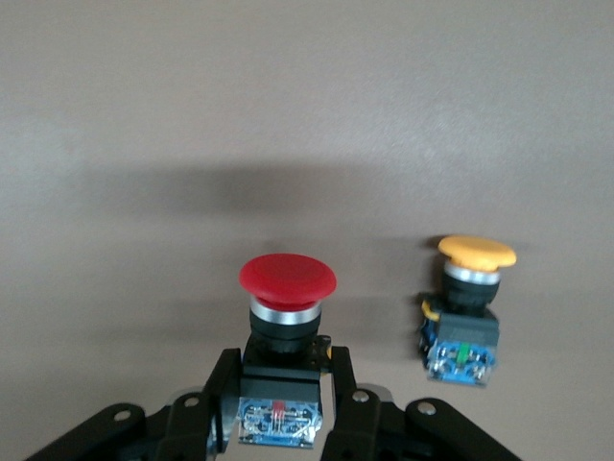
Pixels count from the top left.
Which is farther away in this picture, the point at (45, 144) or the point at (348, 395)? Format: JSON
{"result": "point at (45, 144)"}
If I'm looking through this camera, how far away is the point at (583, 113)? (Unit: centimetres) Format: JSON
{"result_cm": 19.5}
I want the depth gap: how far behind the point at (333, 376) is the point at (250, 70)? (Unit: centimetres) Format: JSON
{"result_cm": 6.8}
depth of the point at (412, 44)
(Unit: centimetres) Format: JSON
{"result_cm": 19.4}
